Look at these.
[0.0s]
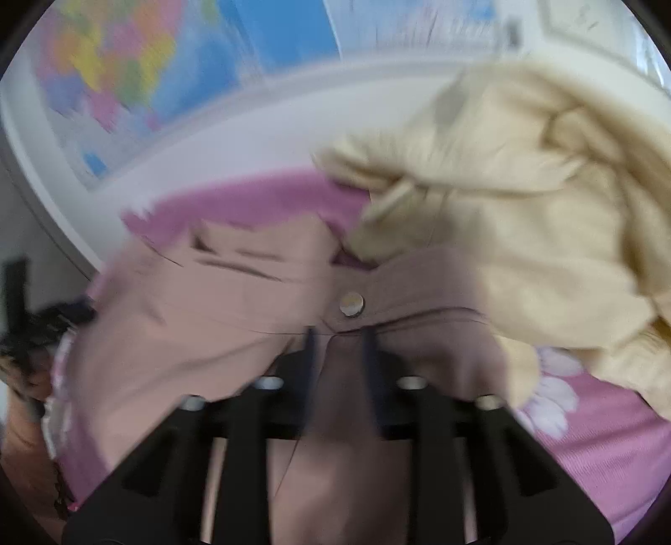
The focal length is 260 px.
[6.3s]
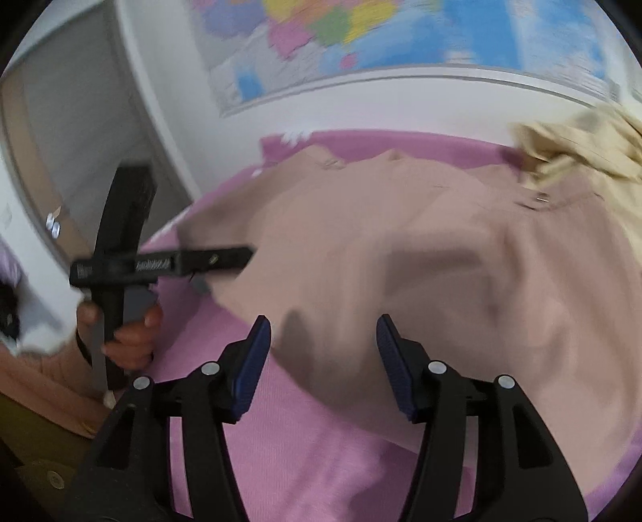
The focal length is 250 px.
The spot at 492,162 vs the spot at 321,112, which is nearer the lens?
the spot at 492,162
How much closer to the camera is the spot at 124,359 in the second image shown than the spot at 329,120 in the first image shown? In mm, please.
55 millimetres
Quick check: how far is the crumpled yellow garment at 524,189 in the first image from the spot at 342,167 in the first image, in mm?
115 millimetres
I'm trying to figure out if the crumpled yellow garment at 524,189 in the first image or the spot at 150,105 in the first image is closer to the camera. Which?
the crumpled yellow garment at 524,189 in the first image
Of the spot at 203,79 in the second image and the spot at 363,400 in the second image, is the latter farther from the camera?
no
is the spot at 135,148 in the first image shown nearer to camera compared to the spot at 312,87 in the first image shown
no
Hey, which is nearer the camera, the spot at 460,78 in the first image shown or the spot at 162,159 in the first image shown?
the spot at 460,78 in the first image shown
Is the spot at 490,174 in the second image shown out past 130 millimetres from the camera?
yes
